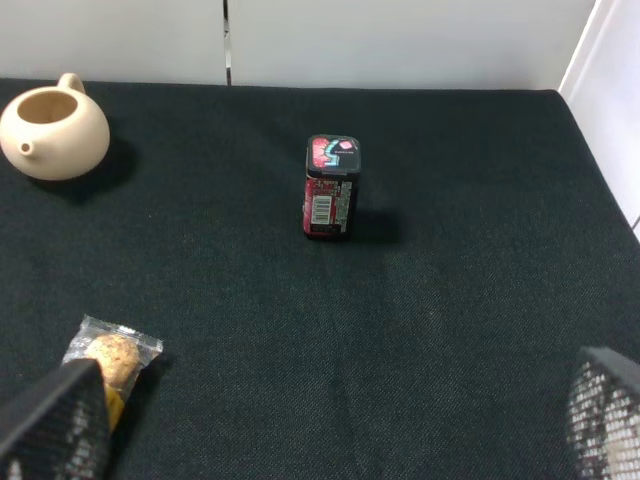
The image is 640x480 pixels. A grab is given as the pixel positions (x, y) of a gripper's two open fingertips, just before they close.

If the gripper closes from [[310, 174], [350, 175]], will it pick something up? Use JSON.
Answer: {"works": false, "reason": "too_narrow"}

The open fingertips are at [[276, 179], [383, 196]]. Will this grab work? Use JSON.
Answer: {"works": true}

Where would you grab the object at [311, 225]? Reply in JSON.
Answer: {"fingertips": [[291, 180], [368, 184]]}

